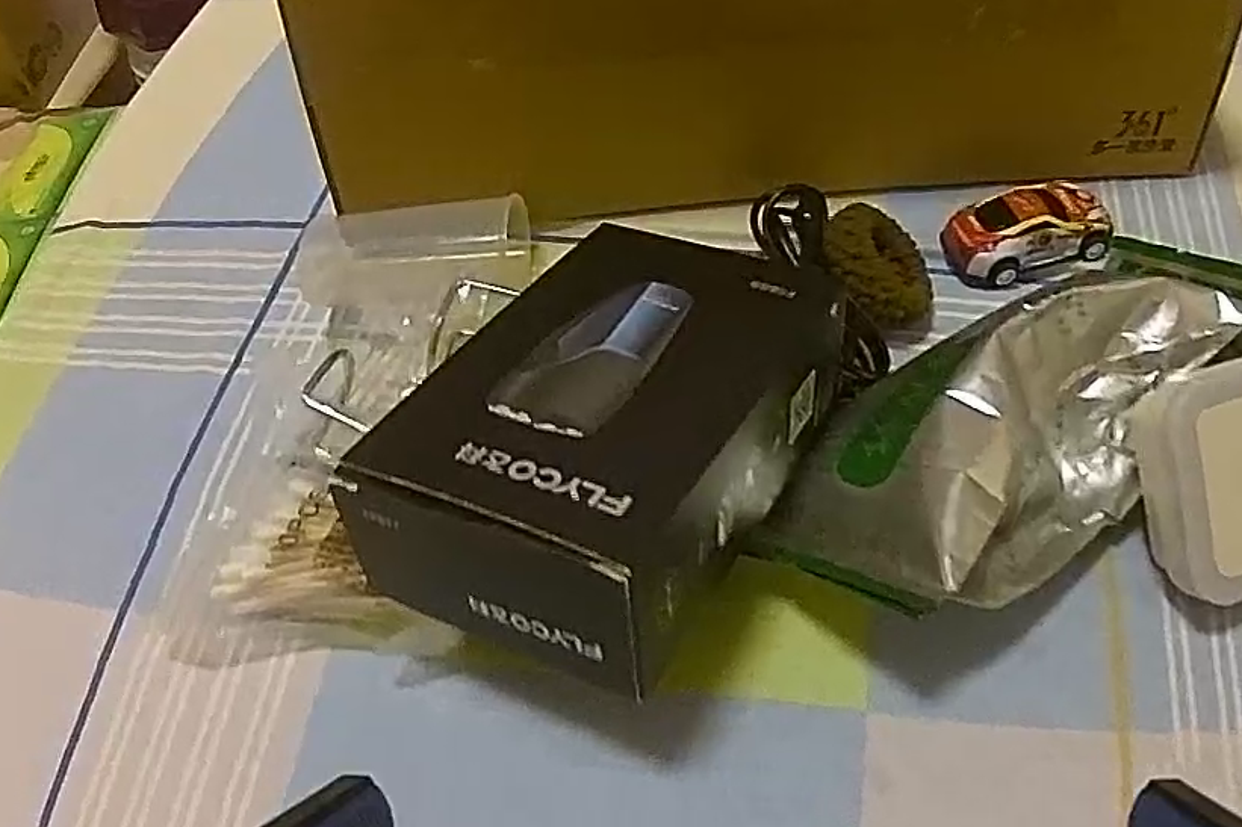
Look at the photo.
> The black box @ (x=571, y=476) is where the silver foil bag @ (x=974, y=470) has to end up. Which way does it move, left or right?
left
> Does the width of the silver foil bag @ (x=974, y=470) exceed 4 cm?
yes
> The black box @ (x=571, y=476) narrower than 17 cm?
yes
